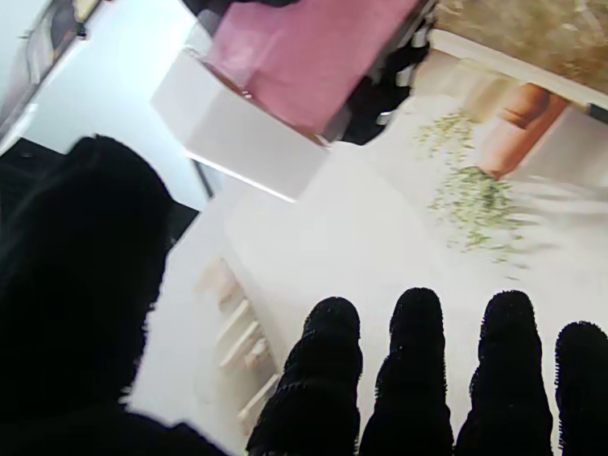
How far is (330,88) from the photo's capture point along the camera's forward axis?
18.3cm

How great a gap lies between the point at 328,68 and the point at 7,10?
3682mm

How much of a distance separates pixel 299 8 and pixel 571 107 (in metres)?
0.583

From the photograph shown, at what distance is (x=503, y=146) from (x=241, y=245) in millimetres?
632

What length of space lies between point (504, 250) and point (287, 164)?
1.638ft

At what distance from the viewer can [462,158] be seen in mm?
701

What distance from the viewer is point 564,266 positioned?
1.723 feet

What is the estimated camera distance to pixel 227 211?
3.828 feet

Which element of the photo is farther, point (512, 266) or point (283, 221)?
point (283, 221)

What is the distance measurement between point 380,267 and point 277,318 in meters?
0.239

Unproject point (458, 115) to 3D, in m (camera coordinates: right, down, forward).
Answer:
(0.273, -0.199, 0.742)

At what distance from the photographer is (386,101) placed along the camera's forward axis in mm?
199

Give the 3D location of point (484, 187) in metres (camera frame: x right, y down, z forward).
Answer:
(0.282, -0.064, 0.652)

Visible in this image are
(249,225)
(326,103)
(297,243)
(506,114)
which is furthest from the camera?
(249,225)

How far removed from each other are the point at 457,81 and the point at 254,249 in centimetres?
55.4

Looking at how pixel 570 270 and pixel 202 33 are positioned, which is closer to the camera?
pixel 202 33

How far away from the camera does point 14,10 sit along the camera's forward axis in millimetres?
3102

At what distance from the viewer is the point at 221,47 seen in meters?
0.184

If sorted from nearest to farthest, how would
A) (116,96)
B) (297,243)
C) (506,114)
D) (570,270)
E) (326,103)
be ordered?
(326,103) → (570,270) → (506,114) → (297,243) → (116,96)

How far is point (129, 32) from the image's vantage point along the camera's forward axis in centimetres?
283.5

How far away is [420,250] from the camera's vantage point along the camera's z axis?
2.274 ft

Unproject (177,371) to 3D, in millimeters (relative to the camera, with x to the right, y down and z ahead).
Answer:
(-269, 313, 1025)

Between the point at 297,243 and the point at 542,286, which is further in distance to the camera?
the point at 297,243
